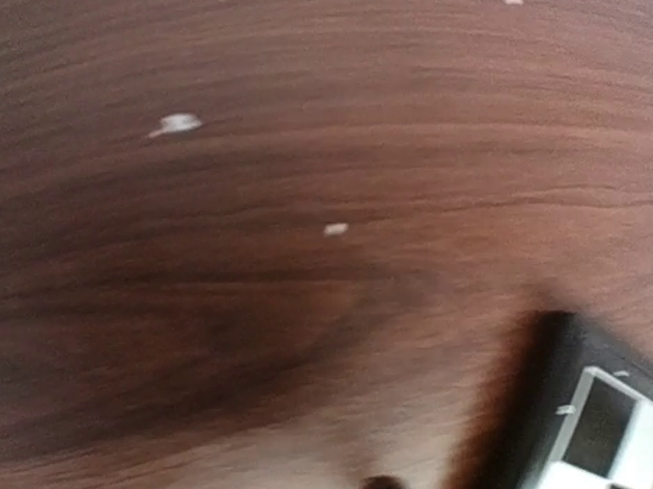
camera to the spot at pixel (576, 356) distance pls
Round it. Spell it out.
Thirteen centimetres
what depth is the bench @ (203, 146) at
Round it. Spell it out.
Thirteen centimetres
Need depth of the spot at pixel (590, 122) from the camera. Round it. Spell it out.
Seventeen centimetres
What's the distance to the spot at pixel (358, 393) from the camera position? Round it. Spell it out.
Thirteen centimetres
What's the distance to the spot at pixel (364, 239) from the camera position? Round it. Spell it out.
Fourteen centimetres
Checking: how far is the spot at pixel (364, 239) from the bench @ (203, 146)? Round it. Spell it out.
Five centimetres
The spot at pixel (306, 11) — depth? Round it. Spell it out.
Fourteen centimetres
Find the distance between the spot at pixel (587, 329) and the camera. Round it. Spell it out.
Fifteen centimetres
